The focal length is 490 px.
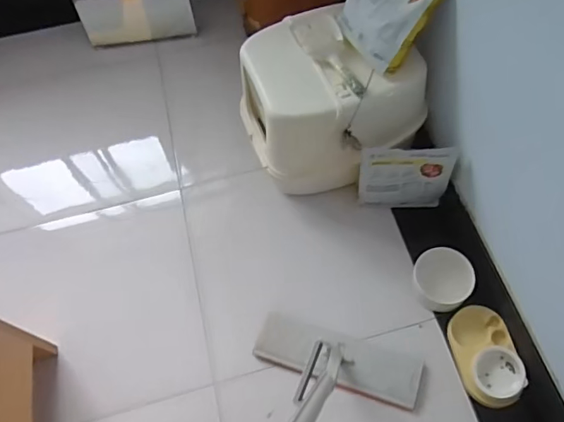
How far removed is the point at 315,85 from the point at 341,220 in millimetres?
428

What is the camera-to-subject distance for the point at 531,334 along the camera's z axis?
117.2 centimetres

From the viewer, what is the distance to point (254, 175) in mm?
1540

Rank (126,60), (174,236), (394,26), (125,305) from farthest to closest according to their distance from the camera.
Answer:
(126,60)
(174,236)
(125,305)
(394,26)

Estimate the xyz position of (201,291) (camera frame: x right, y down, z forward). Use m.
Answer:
(-0.229, 0.232, 1.455)

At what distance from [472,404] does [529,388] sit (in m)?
0.150

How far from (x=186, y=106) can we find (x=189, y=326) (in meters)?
0.980

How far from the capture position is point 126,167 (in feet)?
7.670

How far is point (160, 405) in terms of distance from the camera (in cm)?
128.8

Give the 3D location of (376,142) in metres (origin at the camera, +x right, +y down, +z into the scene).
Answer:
(0.255, -0.185, 1.302)

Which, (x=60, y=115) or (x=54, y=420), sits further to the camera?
(x=60, y=115)

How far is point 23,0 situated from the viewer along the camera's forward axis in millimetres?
1909

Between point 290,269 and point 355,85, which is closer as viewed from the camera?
point 355,85

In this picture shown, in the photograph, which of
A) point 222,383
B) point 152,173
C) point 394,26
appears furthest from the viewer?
point 152,173

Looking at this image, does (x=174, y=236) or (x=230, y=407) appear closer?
(x=230, y=407)

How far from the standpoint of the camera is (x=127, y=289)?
1505 millimetres

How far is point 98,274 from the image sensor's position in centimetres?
157.5

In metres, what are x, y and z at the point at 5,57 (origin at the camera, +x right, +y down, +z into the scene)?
(-0.980, -0.548, 1.820)

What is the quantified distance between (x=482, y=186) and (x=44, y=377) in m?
1.199

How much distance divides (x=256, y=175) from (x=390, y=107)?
1.570 ft

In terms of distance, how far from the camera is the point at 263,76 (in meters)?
1.301

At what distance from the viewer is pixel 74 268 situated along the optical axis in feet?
5.257

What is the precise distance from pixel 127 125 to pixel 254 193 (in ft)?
2.516
